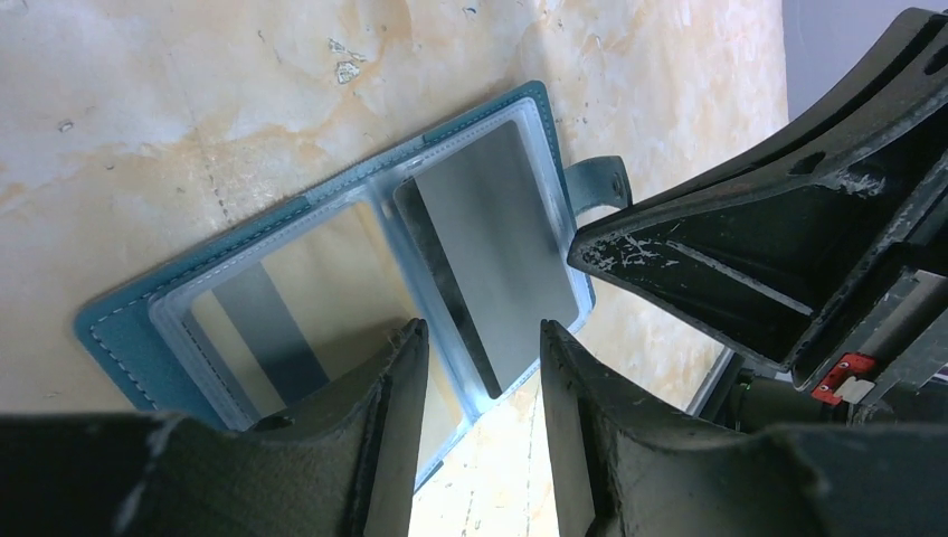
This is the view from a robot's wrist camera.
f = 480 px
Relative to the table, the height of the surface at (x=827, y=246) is 9.8 centimeters.
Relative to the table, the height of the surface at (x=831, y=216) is 10.0 centimeters.
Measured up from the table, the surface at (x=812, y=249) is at 9.5 centimeters.
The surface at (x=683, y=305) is 5.8 centimeters above the table.
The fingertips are 2.3 centimeters off the table.
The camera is 12.9 centimeters above the table.
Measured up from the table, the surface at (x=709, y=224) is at 6.9 centimeters.
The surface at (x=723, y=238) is 7.2 centimeters above the table.
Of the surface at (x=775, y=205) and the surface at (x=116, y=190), the surface at (x=775, y=205) is higher.
